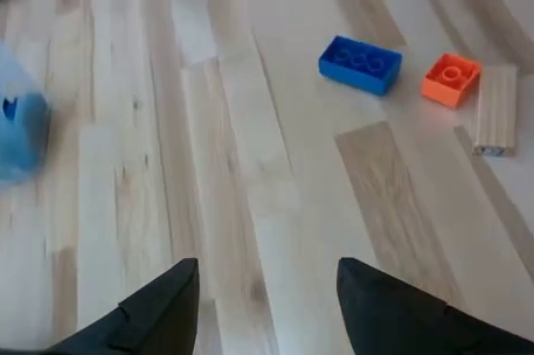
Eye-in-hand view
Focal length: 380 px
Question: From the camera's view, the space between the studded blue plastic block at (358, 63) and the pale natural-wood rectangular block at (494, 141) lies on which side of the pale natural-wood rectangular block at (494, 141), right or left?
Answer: Left

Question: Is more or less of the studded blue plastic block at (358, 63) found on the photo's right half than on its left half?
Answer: More

